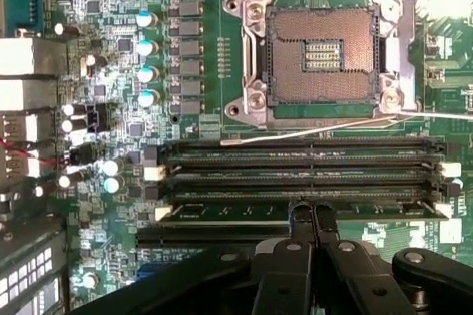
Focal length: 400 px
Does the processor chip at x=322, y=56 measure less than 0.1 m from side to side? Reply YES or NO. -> YES
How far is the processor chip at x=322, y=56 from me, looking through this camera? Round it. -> 0.21 m
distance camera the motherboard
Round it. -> 0.21 m
